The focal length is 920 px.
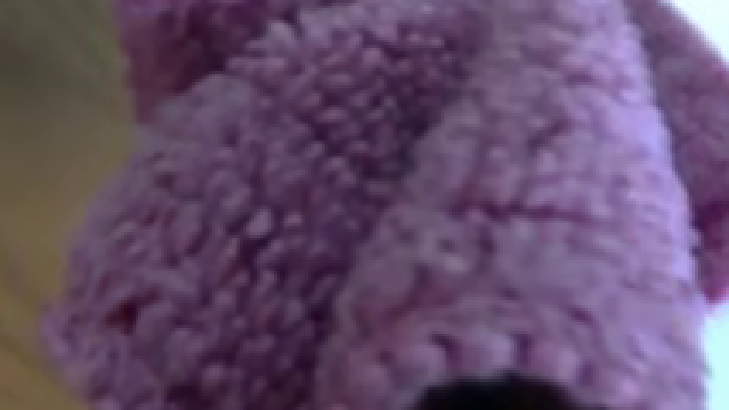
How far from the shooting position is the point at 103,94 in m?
0.28

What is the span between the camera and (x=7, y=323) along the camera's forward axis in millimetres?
250

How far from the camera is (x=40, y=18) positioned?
25.6 cm

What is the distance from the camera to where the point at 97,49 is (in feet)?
0.92

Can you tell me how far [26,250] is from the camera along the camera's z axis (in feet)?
0.84

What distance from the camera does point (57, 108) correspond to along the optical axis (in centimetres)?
26.5

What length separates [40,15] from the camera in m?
0.26

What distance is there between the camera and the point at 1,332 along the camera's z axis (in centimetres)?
25.0

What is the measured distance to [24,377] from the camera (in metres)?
0.26
